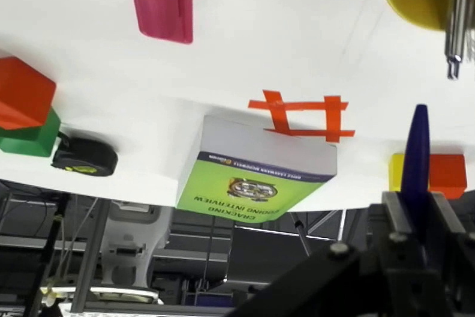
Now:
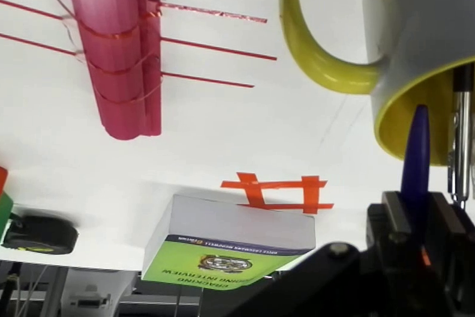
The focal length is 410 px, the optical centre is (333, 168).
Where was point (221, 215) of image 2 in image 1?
[247, 137]
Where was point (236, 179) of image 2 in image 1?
[262, 98]
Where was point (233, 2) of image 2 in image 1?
out of view
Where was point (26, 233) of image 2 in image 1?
[72, 152]
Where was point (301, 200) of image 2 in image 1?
[324, 125]
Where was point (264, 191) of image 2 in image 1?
[288, 113]
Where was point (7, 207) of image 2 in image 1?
[55, 125]
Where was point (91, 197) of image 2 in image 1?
[129, 117]
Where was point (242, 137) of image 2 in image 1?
[267, 47]
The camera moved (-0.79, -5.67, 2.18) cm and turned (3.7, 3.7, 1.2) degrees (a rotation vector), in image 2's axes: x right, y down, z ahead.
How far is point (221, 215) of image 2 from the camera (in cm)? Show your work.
Match in image 1: (247, 137)
Lens distortion: small
Without the rotation = (247, 137) rotated by (-3.7, -3.7, -1.2) degrees = (219, 165)
Parallax in y = 165 - 215 = -50 px
Pixels from centre = 165 - 168 = -3 px
Depth = (focal length * move down - pixels from centre * move ahead) / parallax = (410 * (-5.67) - (-3) * 2.18) / (-50) = (-2324.7 - (-6.54)) / (-50) = -2318.16 / (-50) = 46.4 cm
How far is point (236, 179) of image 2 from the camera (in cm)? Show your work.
Match in image 1: (262, 98)
Lens distortion: small
Without the rotation = (262, 98) rotated by (-3.7, -3.7, -1.2) degrees = (234, 126)
Parallax in y = 126 - 179 = -53 px
Pixels from centre = 126 - 168 = -42 px
Depth = (focal length * move down - pixels from centre * move ahead) / parallax = (410 * (-5.67) - (-42) * 2.18) / (-53) = (-2324.7 - (-91.56)) / (-53) = -2233.14 / (-53) = 42.1 cm
